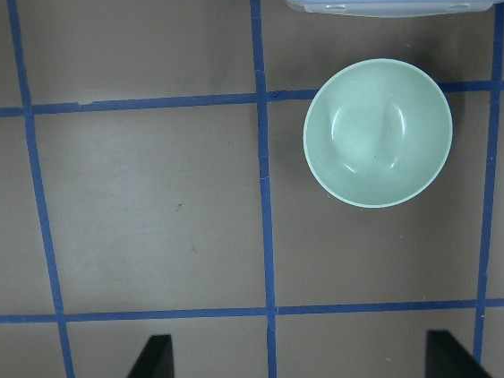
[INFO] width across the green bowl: 0.134m.
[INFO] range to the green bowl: 0.426m.
